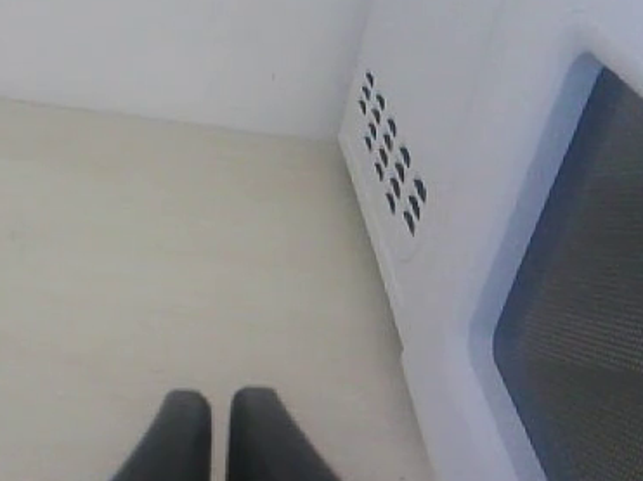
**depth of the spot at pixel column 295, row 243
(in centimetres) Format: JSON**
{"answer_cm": 55.7}

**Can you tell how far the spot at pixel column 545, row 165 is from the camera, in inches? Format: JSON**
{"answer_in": 12.5}

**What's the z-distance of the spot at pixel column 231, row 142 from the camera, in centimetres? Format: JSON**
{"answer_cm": 67.2}

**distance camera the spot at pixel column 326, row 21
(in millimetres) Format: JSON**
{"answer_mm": 638}

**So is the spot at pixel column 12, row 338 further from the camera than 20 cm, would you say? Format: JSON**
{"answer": true}

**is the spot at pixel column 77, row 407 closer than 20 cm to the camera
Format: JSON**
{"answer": false}

